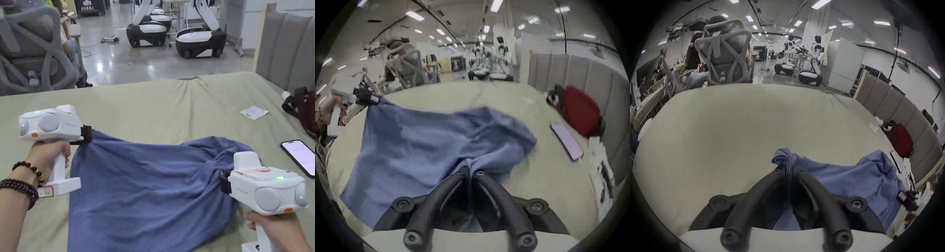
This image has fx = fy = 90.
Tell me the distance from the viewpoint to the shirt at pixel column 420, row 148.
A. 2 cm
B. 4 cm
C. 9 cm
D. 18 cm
D. 18 cm
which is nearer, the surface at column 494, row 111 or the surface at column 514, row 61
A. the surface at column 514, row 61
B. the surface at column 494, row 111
B. the surface at column 494, row 111
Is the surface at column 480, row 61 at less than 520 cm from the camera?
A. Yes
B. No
A. Yes
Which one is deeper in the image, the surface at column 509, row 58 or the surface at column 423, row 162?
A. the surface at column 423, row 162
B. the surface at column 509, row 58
B. the surface at column 509, row 58
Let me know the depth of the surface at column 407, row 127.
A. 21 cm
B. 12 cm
A. 21 cm
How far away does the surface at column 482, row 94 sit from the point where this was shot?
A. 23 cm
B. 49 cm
B. 49 cm
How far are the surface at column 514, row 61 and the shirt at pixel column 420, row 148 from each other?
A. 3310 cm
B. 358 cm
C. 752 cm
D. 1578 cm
B. 358 cm
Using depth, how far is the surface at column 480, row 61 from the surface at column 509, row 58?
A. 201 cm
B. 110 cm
B. 110 cm
